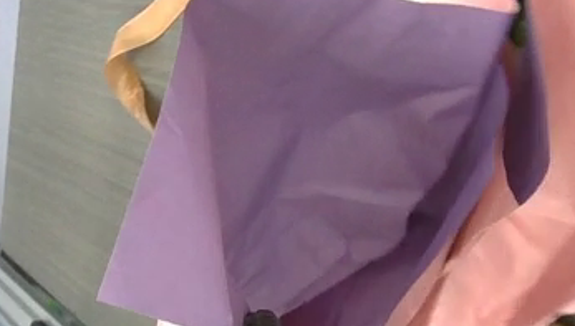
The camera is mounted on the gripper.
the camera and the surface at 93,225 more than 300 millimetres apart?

Yep

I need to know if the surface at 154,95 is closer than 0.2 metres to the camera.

Nope

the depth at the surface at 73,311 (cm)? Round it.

About 63 centimetres

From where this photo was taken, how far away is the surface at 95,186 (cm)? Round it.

About 60 centimetres

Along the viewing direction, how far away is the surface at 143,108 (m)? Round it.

About 0.53 metres

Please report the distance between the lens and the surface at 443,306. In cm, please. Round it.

About 27 centimetres

